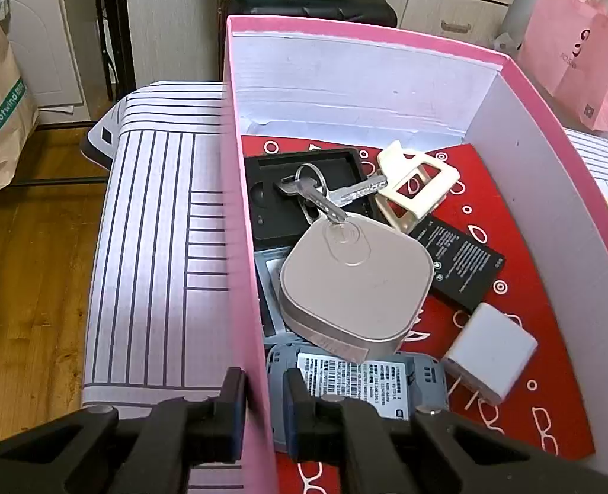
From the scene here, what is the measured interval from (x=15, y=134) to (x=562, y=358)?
3.570 feet

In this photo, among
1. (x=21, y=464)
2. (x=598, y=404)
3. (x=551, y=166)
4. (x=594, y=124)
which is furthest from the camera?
(x=594, y=124)

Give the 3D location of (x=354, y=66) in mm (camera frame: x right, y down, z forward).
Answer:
(36, -122, 279)

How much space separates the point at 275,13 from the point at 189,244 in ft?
2.179

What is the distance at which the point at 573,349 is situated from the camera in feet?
0.759

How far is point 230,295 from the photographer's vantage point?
233 millimetres

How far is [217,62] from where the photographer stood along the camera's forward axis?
1.025 meters

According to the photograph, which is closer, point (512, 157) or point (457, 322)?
point (457, 322)

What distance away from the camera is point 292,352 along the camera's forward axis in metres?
0.220

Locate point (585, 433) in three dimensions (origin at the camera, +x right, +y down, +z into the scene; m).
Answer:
(0.170, 0.105, 0.204)

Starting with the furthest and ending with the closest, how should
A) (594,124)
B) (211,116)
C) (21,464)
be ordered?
(594,124) → (211,116) → (21,464)

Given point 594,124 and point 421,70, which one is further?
point 594,124

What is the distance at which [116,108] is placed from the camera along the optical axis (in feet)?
1.192

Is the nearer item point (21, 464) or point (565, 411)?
point (21, 464)

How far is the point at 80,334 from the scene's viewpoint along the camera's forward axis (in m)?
0.859

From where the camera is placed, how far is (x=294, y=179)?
268 millimetres

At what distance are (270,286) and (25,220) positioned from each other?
1.054 meters

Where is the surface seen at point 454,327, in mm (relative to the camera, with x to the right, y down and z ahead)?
(90, 47, 248)

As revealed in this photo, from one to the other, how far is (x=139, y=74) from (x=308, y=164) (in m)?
0.924

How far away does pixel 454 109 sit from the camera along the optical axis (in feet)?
1.049

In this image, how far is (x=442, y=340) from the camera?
0.796ft

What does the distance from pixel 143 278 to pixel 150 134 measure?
0.126m

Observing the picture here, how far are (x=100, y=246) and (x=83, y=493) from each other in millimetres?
220
